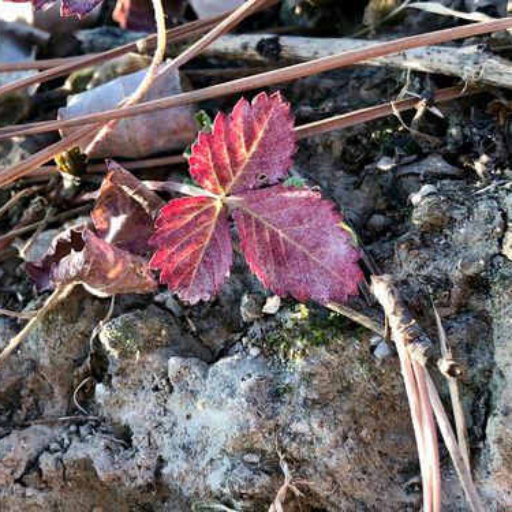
Query: The red leaf at (296, 243): how wide? Give it in cm. Return JSON.
Result: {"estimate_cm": 1.3}
Query: The thin twig at (452, 387): how wide? Give it in cm. Return JSON.
Result: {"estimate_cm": 0.1}
Query: Measure longest side of the red leaf at (296, 243). Give it in cm. Return JSON.
Result: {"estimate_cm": 1.9}
Query: How far is it from the thin twig at (452, 387) over to the red leaf at (296, 243)? Give it in cm. Return JSON.
Result: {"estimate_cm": 2.6}
Query: Let me know the length of the rock at (137, 126). Give it in cm. Return JSON.
Result: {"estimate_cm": 2.0}
Query: What's the distance to the rock at (137, 126) from the camera position? Give it in cm. Return JSON.
Result: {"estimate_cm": 17.0}
